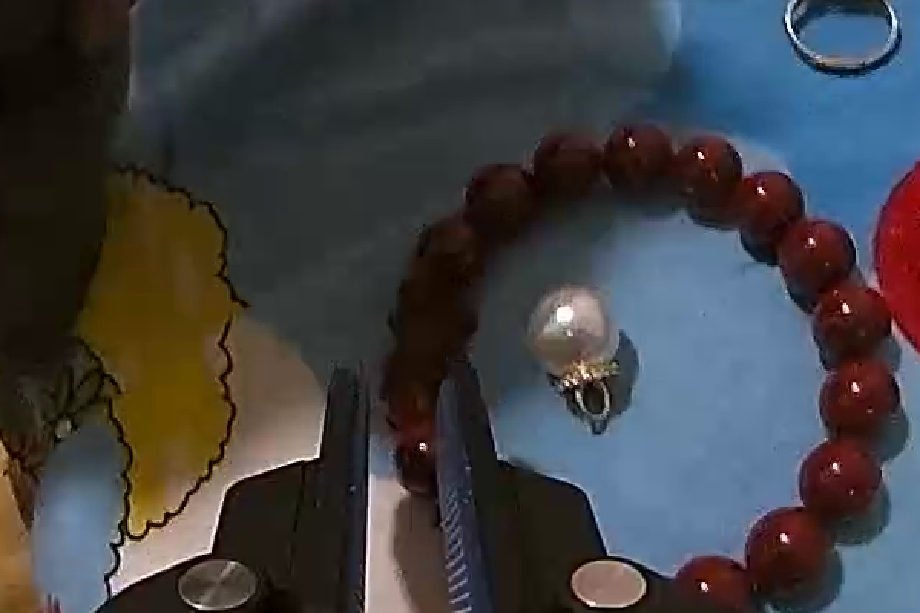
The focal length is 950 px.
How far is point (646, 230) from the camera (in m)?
0.151
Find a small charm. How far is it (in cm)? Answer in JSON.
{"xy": [574, 337], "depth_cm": 13.5}
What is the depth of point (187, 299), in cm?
17.4
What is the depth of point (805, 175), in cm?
14.7
